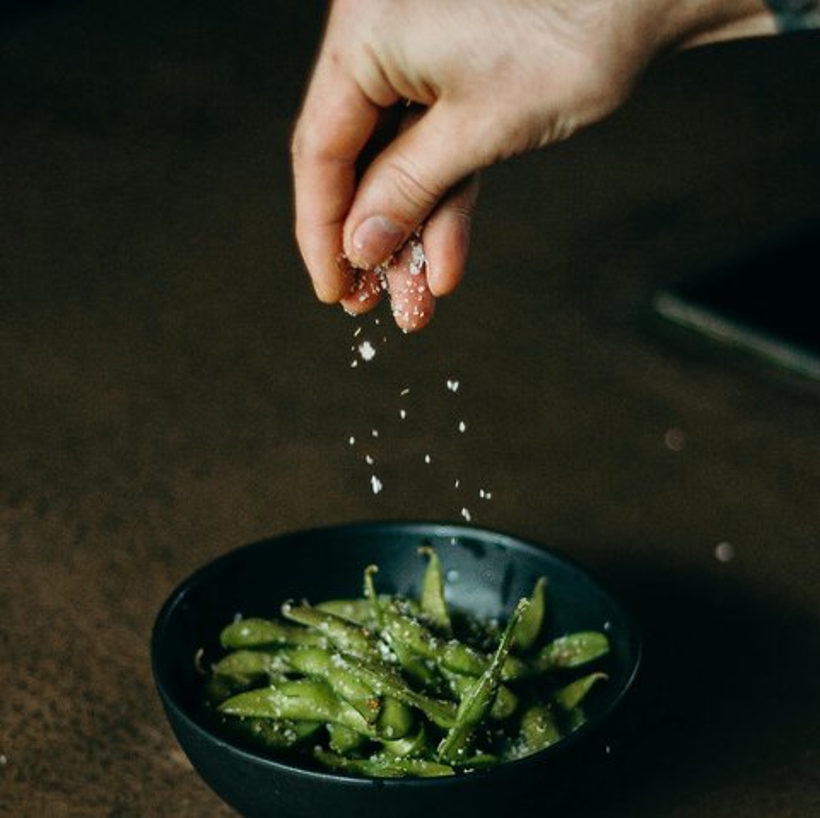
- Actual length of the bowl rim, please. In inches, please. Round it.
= 6
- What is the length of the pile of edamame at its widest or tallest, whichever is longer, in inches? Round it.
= 5
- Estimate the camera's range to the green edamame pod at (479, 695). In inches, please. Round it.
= 26
